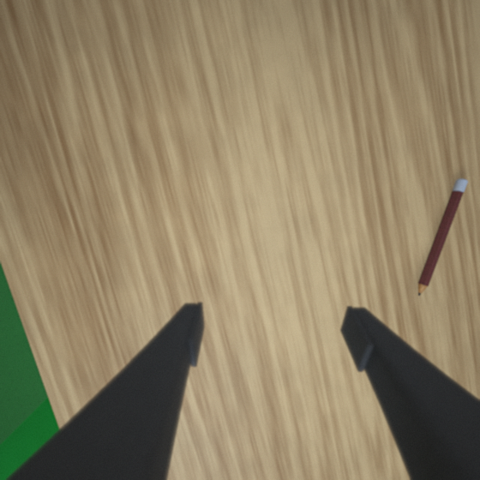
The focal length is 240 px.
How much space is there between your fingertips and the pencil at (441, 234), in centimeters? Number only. 23.4
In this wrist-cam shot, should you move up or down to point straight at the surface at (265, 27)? up
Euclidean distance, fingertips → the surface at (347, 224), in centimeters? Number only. 18.0
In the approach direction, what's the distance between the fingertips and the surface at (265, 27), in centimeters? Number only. 21.3
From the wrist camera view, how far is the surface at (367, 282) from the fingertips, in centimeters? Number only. 19.4
